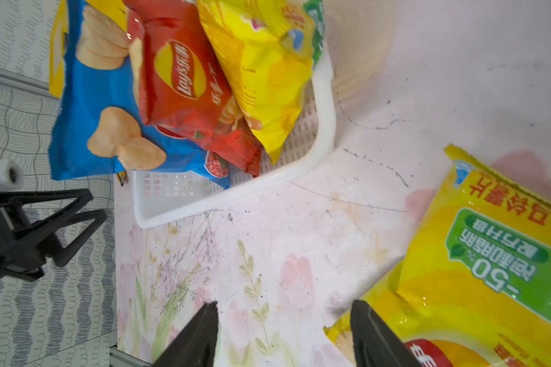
**For alignment with the blue chip bag at pixel <95, 89>, how much vertical motion in the tool frame does the gripper need? A rough figure will do. Reply in plain English.**
Target offset 8 cm up.

**Is the gripper pointing at the red chip bag at pixel <186, 101> tightly enough, meaning within 5 cm?**
No.

**Figure out whether the basket at pixel <171, 196> lies left or right of the hand. Reply in plain English.**
The answer is left.

